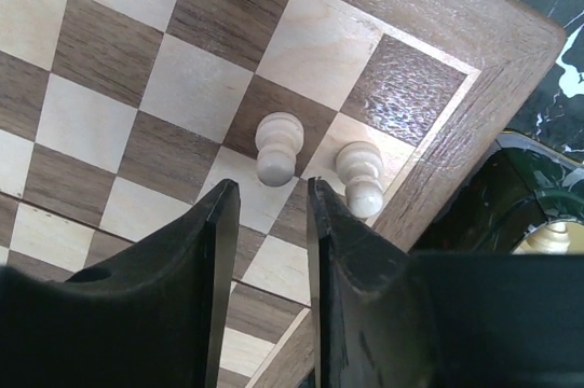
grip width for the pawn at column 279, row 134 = 0.6 in
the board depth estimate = 5.7 in
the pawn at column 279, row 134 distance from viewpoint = 6.0 in
